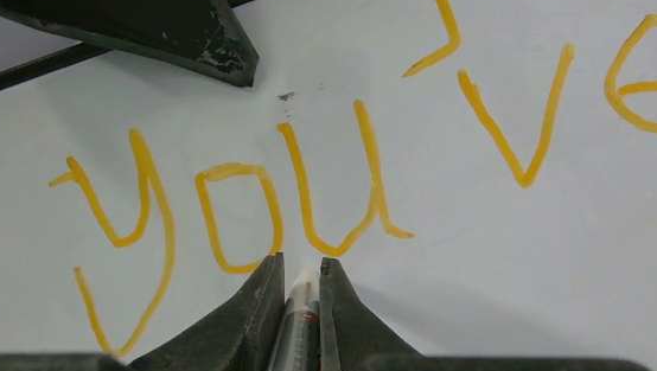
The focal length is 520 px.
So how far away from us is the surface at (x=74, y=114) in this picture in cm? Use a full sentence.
As far as I can tell, the surface at (x=74, y=114) is 18.5 centimetres from the camera.
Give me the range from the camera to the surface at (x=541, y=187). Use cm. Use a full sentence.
Looking through the camera, the surface at (x=541, y=187) is about 18.8 centimetres away.
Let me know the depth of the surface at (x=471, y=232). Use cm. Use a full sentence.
The surface at (x=471, y=232) appears at a camera distance of 19.2 centimetres.
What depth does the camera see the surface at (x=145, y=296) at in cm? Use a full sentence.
The camera's distance to the surface at (x=145, y=296) comes out to 20.0 centimetres.
